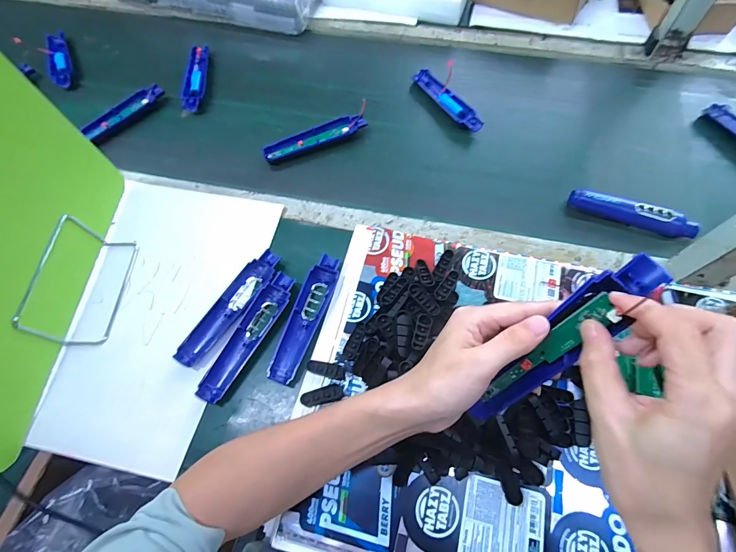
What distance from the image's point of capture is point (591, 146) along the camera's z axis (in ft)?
1.956

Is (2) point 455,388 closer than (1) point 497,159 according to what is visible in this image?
Yes

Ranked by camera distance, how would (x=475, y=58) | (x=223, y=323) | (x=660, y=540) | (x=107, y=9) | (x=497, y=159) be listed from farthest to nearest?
(x=107, y=9) → (x=475, y=58) → (x=497, y=159) → (x=223, y=323) → (x=660, y=540)

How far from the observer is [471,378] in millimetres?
249

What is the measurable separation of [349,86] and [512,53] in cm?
31.4

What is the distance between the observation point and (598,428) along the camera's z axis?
8.37 inches

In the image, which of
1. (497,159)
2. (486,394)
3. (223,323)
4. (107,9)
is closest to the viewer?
(486,394)

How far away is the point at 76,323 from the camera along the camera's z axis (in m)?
0.499

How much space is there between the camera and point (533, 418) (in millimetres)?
370

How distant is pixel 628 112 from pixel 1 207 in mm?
883

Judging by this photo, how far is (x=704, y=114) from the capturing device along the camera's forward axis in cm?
57.0

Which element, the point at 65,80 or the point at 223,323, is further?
the point at 65,80

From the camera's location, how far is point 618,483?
0.203 metres

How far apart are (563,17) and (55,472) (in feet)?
4.369

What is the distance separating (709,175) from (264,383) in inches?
28.20

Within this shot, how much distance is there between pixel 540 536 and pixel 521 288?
265 mm

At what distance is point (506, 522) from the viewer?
35.1 cm

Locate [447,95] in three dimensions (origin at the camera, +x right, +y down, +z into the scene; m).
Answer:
(0.137, -0.309, 0.618)

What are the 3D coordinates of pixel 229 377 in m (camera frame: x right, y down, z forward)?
(-0.164, 0.121, 0.444)

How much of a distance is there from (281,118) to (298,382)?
1.546 ft

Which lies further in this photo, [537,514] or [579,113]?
[579,113]

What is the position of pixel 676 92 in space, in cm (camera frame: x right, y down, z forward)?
(55.2, -32.8, 61.8)

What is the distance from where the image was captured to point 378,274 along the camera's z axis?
18.92 inches
